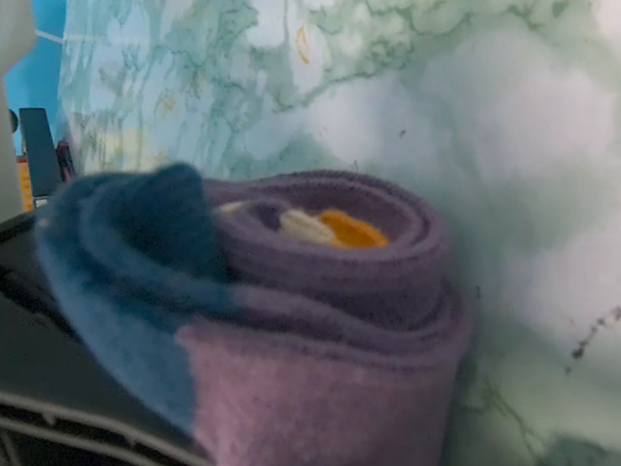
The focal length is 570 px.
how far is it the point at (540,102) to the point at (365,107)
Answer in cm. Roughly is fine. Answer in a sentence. distance from the point at (540,102) to the point at (365,107) is roughly 5 centimetres
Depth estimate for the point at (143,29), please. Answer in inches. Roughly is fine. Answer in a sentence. From the viewpoint of this photo, the point at (143,29) is 13 inches away.
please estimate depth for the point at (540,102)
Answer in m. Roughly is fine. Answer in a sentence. Relative to the camera, the point at (540,102) sits at a depth of 0.09 metres.
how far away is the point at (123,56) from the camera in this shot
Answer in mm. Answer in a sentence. Measured from the camera, the point at (123,56) is 356 millimetres away.
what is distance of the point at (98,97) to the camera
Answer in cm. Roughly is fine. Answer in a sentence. The point at (98,97) appears at a camera distance of 41 centimetres.
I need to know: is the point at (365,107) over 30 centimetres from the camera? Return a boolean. False
